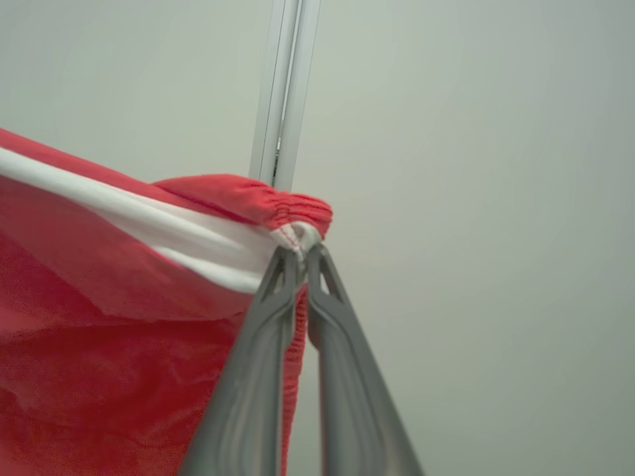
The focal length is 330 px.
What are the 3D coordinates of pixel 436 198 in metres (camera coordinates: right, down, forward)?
(0.181, -0.060, 0.495)

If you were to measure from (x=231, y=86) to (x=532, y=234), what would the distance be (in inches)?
20.38

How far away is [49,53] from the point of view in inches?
21.87

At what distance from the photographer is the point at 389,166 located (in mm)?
504

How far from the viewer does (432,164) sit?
19.45 inches

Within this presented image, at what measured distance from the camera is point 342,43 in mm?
507

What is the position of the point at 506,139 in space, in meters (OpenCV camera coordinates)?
(0.277, -0.144, 0.476)

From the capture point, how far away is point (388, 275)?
508 millimetres

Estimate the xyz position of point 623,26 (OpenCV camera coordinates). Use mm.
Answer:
(411, -283, 416)

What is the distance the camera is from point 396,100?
499mm

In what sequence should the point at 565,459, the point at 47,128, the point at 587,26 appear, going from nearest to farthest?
the point at 587,26 → the point at 565,459 → the point at 47,128

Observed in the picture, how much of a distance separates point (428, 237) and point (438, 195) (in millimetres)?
65

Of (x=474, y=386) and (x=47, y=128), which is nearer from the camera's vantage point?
(x=474, y=386)

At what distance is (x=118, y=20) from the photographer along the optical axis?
0.536 metres

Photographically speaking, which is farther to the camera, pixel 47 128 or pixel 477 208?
pixel 47 128

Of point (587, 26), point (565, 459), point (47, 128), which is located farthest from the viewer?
point (47, 128)

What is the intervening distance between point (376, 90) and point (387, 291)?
31.3 cm

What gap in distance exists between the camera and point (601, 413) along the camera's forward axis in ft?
1.533

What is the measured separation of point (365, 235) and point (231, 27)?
0.404 meters

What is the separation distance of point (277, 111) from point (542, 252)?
0.455m

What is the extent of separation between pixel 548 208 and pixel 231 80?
522 mm

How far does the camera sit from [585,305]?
46.4cm
